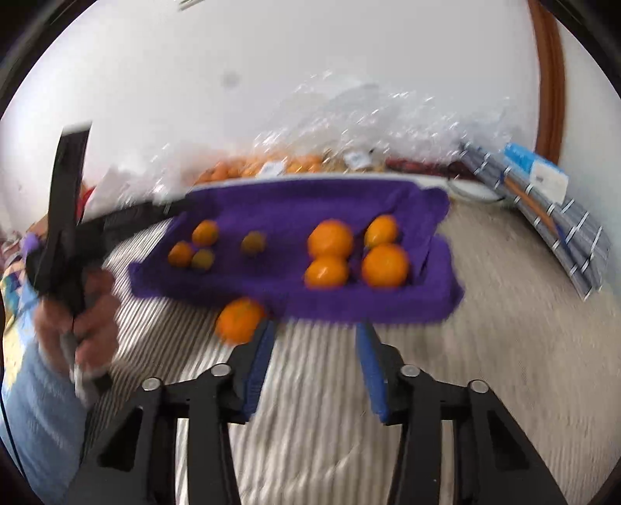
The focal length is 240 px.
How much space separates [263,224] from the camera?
1.041 ft

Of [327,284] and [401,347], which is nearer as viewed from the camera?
[401,347]

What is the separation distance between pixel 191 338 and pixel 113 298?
8.6cm

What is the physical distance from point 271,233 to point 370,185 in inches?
5.92

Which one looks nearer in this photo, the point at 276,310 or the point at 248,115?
the point at 276,310

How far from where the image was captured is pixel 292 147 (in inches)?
17.06

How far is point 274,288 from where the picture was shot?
0.189 metres

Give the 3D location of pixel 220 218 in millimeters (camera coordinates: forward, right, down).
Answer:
(350, -148, -71)

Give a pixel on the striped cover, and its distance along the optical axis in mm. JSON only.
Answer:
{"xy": [484, 310], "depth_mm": 182}

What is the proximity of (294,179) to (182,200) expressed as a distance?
7.11 inches

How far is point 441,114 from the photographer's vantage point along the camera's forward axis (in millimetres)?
332

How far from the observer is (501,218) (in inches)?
11.12

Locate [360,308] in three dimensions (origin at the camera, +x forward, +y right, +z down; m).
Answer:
(0.181, 0.035, 0.034)

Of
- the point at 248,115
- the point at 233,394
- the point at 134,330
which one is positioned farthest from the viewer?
the point at 248,115

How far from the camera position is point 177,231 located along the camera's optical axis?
11.67 inches

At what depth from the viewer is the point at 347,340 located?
0.187 meters

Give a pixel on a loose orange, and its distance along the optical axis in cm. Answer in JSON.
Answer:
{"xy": [239, 320], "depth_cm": 17.9}

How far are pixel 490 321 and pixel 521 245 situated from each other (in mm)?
156

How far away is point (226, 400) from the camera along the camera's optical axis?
0.218 ft
